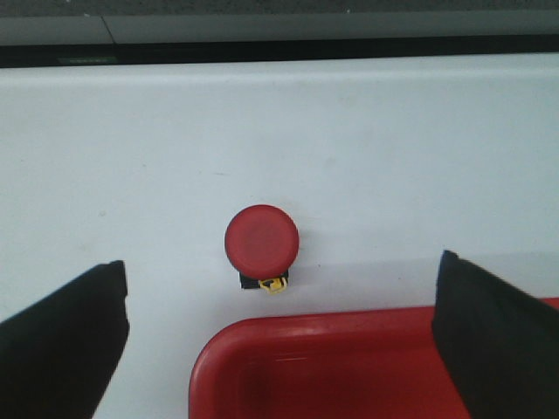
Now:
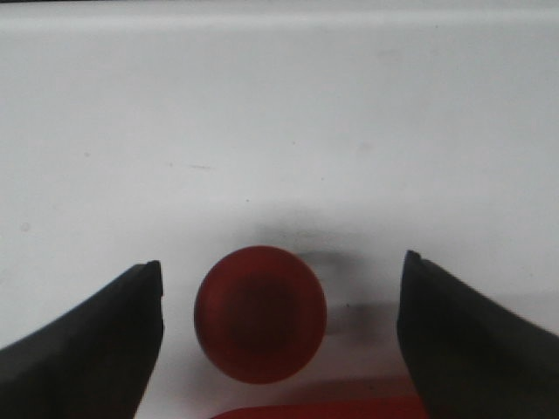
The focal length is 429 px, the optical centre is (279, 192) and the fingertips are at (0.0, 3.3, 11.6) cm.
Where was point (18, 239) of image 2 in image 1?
[97, 221]
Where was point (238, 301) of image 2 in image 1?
[250, 229]
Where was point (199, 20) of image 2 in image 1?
[220, 78]
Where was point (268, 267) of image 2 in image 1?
[266, 214]
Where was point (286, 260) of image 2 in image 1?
[276, 211]
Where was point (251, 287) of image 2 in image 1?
[256, 223]
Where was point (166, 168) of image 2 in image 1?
[197, 175]
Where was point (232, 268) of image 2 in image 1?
[245, 214]
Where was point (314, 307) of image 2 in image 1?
[291, 235]
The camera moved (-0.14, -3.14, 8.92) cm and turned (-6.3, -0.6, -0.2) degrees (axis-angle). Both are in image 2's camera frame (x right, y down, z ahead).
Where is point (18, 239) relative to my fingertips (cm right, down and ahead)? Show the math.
In image 1: (97, 221)
Lens distortion: small
Without the rotation = (97, 221) rotated by (6.3, 0.6, 0.2) degrees = (102, 173)
Disparity in x = 102 - 18 = 84 px
Pixels from centre = 102 - 279 = -177 px
Depth = (focal length * move right - pixels from centre * move ahead) / disparity = (429 * (-0.14) - (-177) * 8.92) / 84 = (-60.06 - (-1578.84)) / 84 = 1518.78 / 84 = 18.1 cm
Right of the camera = (x - centre x) * depth / focal length = (18 - 279) * 18.1 / 429 = -11.0 cm
Down from the camera = (y - centre y) * depth / focal length = (239 - 192) * 18.1 / 429 = 2.0 cm
From the fingertips = (right, down, depth) - fingertips = (-11.0, 2.0, 18.1) - (0.0, 3.3, 11.6) = (-11.0, -1.3, 6.5) cm
If I closed now, would that point be between the fingertips? no
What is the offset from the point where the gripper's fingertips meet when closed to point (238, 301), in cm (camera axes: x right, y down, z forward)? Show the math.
In image 1: (250, 229)
Lens distortion: small
Without the rotation = (250, 229) rotated by (6.3, 0.6, 0.2) degrees = (255, 182)
Disparity in y = 182 - 301 = -119 px
Pixels from centre = 182 - 192 = -10 px
Depth = (focal length * move down - pixels from centre * move ahead) / disparity = (429 * (-3.14) - (-10) * 8.92) / (-119) = (-1347.06 - (-89.2)) / (-119) = -1257.86 / (-119) = 10.6 cm
Right of the camera = (x - centre x) * depth / focal length = (238 - 279) * 10.6 / 429 = -1.0 cm
Down from the camera = (y - centre y) * depth / focal length = (301 - 192) * 10.6 / 429 = 2.7 cm
From the fingertips = (right, down, depth) - fingertips = (-1.0, 2.7, 10.6) - (0.0, 3.3, 11.6) = (-1.0, -0.6, -1.0) cm
If I closed now, would that point be between the fingertips? yes
